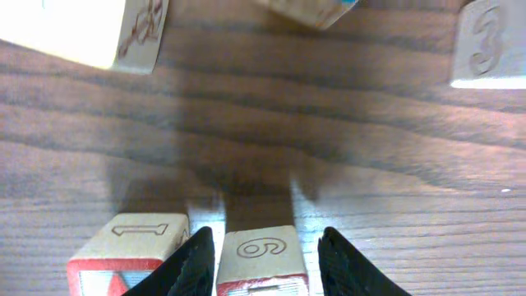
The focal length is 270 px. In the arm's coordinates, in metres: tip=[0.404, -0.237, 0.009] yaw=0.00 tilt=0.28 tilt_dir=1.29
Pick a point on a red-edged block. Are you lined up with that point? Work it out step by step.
Red-edged block: at (262, 255)
Where the gripper would land: (262, 242)
Offset right in the picture ~ 0.000 m
Offset up in the picture ~ -0.002 m
Picture right, in the arm's axes = (cos(yaw), sin(yaw)) = (cos(0.00), sin(0.00)) = (1.000, 0.000)
Picture up, in the arm's axes = (-sin(yaw), cos(yaw)) = (0.000, 1.000)
Move = offset right * picture right + offset up * picture up = 0.000 * (1.000, 0.000) + (-0.002) * (0.000, 1.000) = (0.000, -0.002) m
Target = tip + move = (0.404, -0.237) + (0.000, -0.002) = (0.404, -0.239) m
Distance to move = sqrt(0.000**2 + (-0.002)**2) = 0.002 m
Lined up (within 0.02 m)? 0.002 < 0.02, so yes
